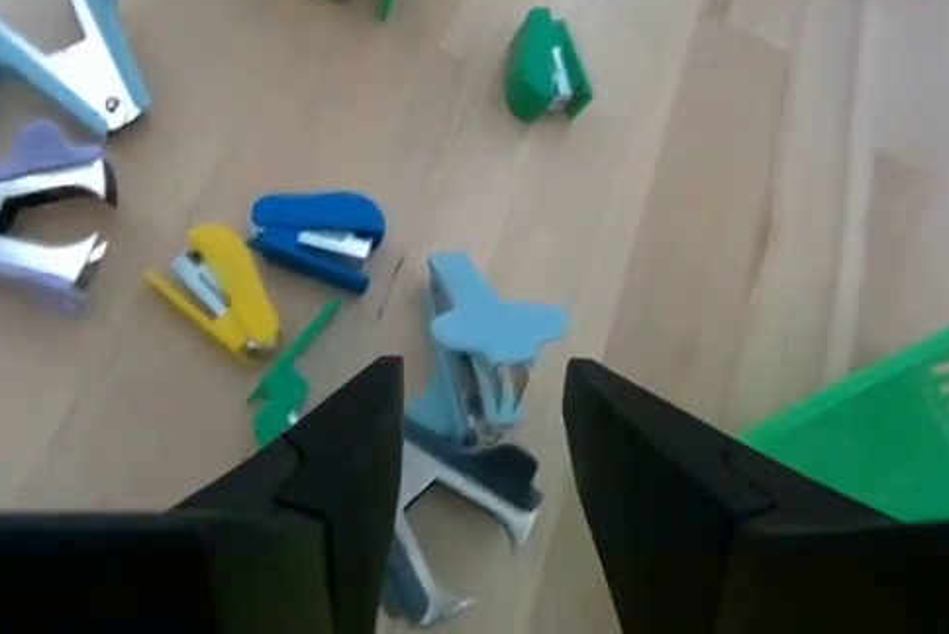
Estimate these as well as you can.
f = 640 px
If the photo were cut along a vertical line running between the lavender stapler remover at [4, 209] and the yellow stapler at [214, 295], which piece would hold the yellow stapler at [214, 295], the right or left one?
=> Right.
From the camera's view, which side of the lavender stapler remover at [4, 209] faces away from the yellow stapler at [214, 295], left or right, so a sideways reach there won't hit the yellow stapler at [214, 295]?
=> Left.
